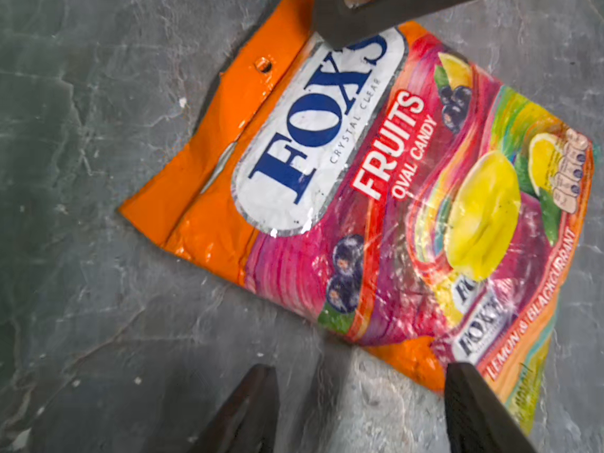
estimated depth of point <539, 325> ... 13 cm
depth reading for point <13, 124> ... 13 cm
point <367, 180> z-depth ... 12 cm
